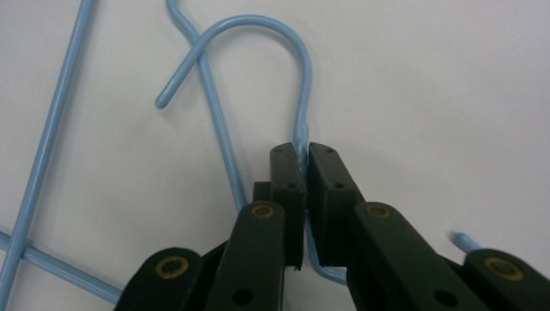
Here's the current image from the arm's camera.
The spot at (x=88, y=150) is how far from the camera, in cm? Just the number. 11.5
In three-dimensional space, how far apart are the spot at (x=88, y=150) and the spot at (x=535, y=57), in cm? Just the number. 19.1
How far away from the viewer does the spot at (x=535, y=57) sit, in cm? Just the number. 11.9
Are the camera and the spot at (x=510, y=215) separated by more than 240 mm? Nope
